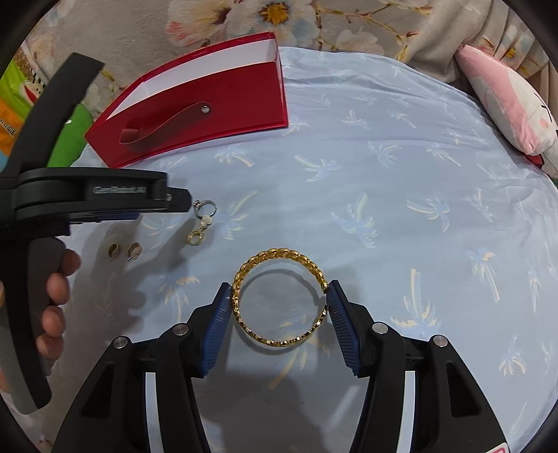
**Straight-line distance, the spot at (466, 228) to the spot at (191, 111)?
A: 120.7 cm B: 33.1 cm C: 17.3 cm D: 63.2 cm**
B

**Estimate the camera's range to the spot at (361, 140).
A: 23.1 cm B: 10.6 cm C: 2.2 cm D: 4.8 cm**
A

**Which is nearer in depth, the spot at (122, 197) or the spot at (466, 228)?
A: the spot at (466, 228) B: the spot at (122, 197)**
B

